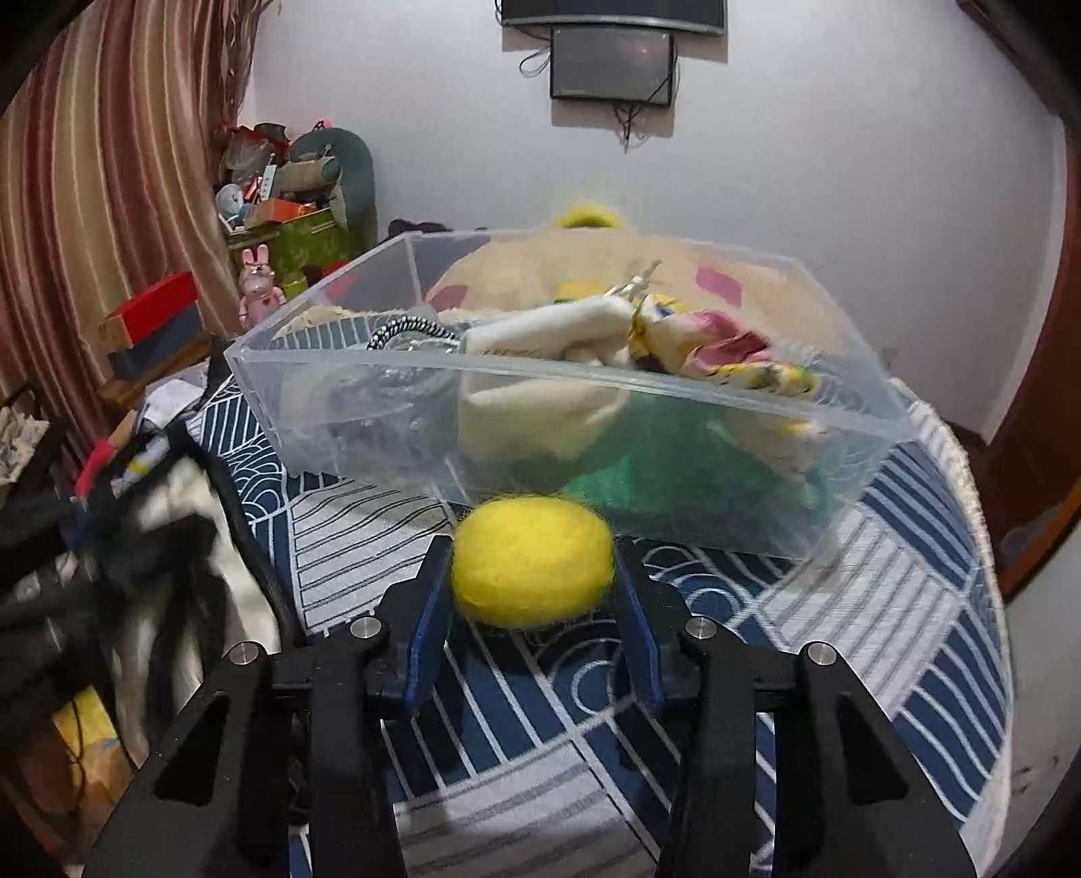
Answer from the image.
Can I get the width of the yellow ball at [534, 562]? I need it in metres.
0.041 metres
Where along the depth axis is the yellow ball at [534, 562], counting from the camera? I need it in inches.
3.8 inches
